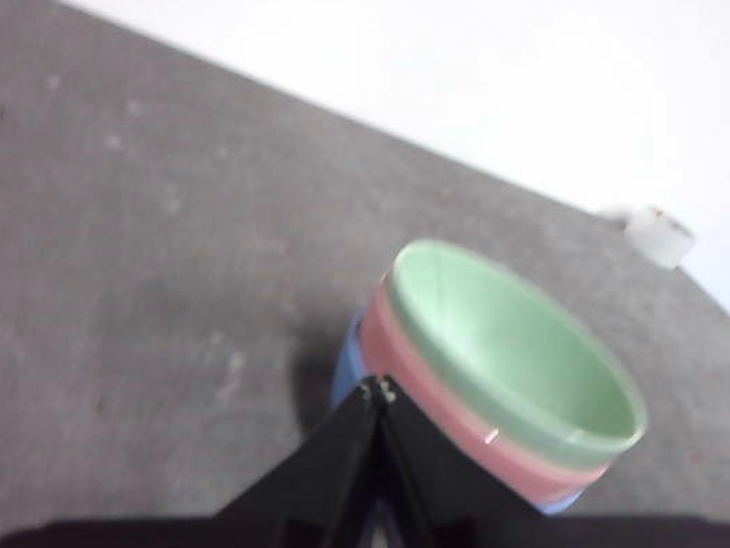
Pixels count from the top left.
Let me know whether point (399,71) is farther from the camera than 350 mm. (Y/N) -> Y
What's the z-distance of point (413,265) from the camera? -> About 343 mm
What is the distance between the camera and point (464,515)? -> About 78 mm
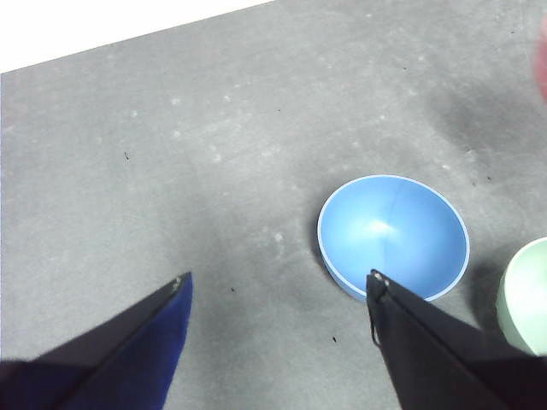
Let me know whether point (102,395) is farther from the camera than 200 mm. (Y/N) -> N
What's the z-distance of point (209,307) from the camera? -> About 434 mm
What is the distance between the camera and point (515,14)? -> About 728 mm
